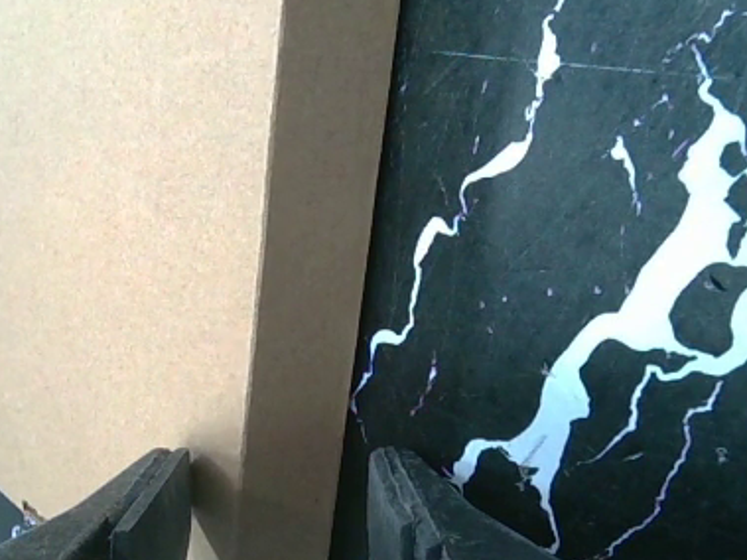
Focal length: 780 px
- With 0.1 m more along my pointing direction, would I still be short of the thin brown corrugated-cardboard paper box at pixel x=182, y=52? (Y/N)
- N
- Would you need to slide right to line up with the thin brown corrugated-cardboard paper box at pixel x=182, y=52? (Y/N)
- N
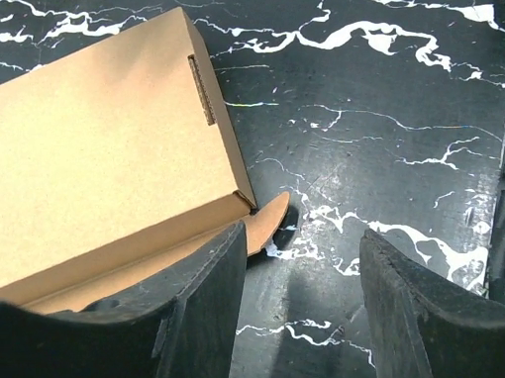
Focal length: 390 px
- With 0.03 m more along my pointing direction, would I still be short of the thin brown corrugated-cardboard paper box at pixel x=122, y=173? (Y/N)
- Y
- Would you need to slide right to line up with the thin brown corrugated-cardboard paper box? (Y/N)
- N
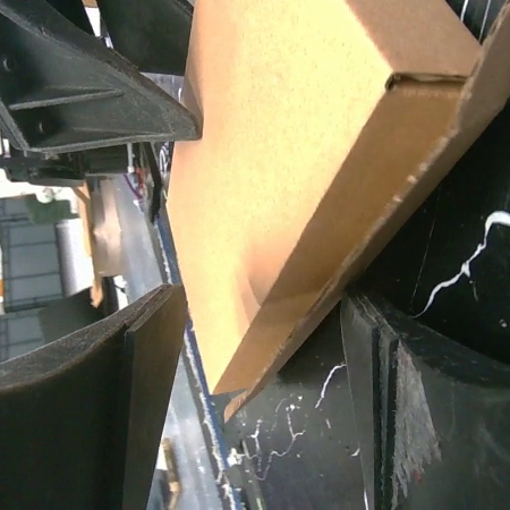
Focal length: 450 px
- Would you need to slide right to line up with the thin brown corrugated-cardboard paper box at pixel x=340, y=87? (Y/N)
- Y
